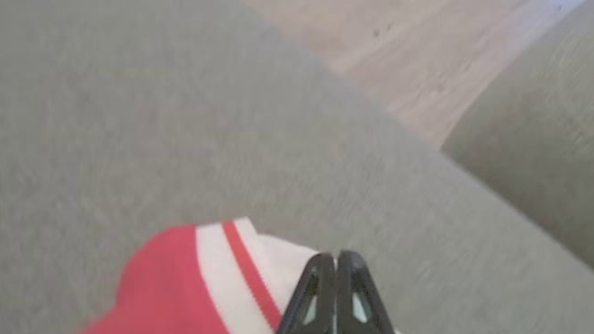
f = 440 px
### Depth to the spot at (408, 266), please. In cm, please.
About 17.9 centimeters

### Depth to the spot at (320, 31), please. In cm, please.
About 84.8 centimeters

### Depth to the spot at (255, 112), please. In cm, please.
About 23.2 centimeters

### Depth to the spot at (485, 321), please. In cm, please.
About 16.6 centimeters

### Depth to the spot at (110, 132), please. In cm, please.
About 21.7 centimeters

### Depth to the spot at (473, 133), please. In cm, please.
About 35.2 centimeters

